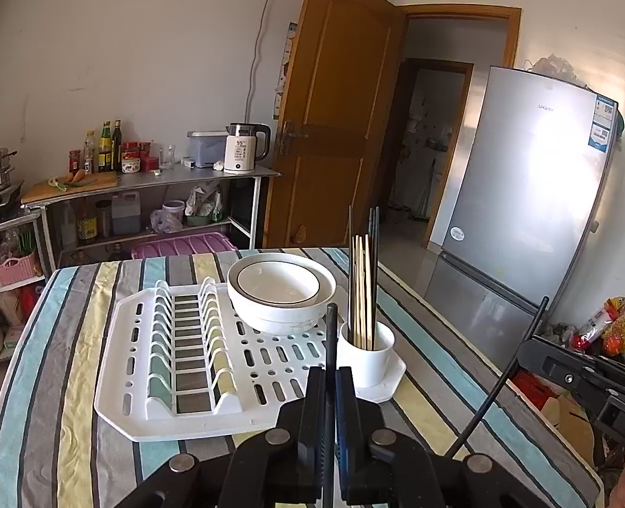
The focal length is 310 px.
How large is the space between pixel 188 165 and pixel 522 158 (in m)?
1.497

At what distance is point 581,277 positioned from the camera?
1.064 metres

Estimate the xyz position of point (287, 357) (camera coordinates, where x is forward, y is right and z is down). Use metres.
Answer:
(0.398, -0.035, 0.138)

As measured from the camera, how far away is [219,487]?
59 millimetres

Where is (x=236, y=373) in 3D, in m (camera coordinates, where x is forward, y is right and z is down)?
(0.354, -0.097, 0.146)

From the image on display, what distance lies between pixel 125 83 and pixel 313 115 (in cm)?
103.3

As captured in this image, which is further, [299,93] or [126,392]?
[299,93]

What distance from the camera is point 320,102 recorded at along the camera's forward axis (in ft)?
5.123

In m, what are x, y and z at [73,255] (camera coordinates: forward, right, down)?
(1.231, -1.220, -0.040)

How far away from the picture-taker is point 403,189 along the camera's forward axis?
3753 mm

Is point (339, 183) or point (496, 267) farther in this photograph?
point (339, 183)

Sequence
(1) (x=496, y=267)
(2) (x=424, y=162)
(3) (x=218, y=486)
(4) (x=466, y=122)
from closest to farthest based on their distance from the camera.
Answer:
(3) (x=218, y=486) < (1) (x=496, y=267) < (4) (x=466, y=122) < (2) (x=424, y=162)

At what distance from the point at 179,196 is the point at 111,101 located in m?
0.701

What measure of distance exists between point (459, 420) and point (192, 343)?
0.376 m

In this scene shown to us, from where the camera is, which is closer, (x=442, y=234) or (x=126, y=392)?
(x=126, y=392)

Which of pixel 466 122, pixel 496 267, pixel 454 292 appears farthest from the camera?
pixel 466 122

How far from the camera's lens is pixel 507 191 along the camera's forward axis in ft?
2.912

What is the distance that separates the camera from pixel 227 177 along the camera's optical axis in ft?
4.341

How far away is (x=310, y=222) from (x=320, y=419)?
1846 millimetres

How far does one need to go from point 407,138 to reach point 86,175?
134.07 inches

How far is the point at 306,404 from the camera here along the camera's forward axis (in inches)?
3.54

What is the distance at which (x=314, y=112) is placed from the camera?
156.8 cm

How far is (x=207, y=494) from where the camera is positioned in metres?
0.057
